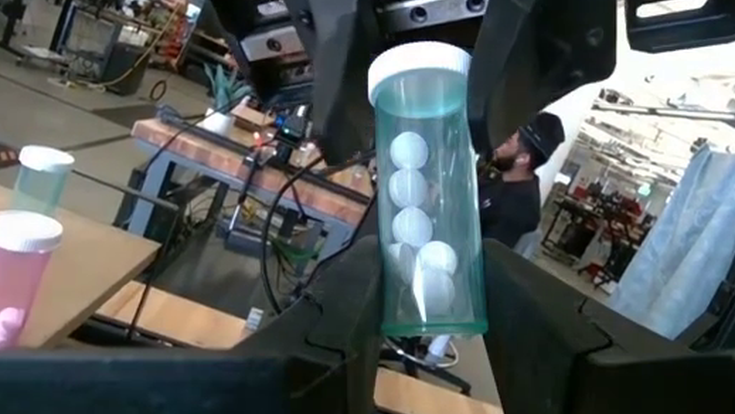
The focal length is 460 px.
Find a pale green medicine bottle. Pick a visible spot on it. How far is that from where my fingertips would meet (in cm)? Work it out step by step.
Where the fingertips would meet: pixel (437, 261), depth ~ 11.0 cm
Pale green medicine bottle: pixel (428, 207), depth ~ 10.0 cm
Ahead = object depth - fingertip depth = 10.0 - 11.0 = -1.0 cm
Right of the fingertips ~ -0.3 cm
Down from the fingertips ~ -1.3 cm
Straight-line distance = sqrt(ahead**2 + right**2 + down**2) = sqrt((-1.0)**2 + (-0.3)**2 + (-1.3)**2) = 1.7 cm
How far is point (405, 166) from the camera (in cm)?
10.2
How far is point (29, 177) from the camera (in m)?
0.266
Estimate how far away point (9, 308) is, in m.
0.200
